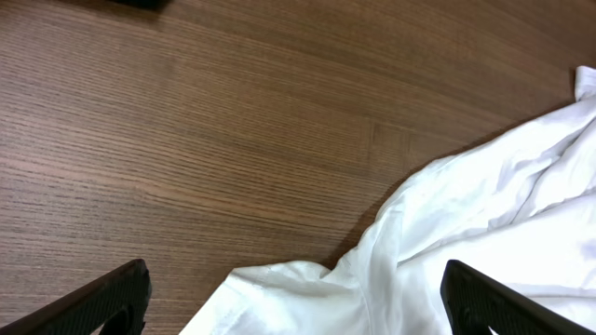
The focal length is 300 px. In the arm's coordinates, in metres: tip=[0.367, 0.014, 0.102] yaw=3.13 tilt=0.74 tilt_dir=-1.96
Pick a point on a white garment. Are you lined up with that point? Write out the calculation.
White garment: at (494, 209)
Going straight down, the gripper lands at: (241, 253)
Error right in the image ≈ 0.226 m
Error up in the image ≈ 0.038 m
Image right, in the arm's axes = (cos(yaw), sin(yaw)) = (cos(3.13), sin(3.13)) = (-1.000, 0.012)
Image up, in the arm's axes = (-sin(yaw), cos(yaw)) = (-0.012, -1.000)
Move = error right × image right + error up × image up = 0.226 × (-1.000, 0.012) + 0.038 × (-0.012, -1.000) = (-0.226, -0.035) m
New position = tip + move = (0.367, 0.014) + (-0.226, -0.035) = (0.141, -0.021) m
Length of the move = √((-0.226)² + (-0.035)²) = 0.229 m
Lined up (within 0.02 m)? 0.229 ≥ 0.02, so no
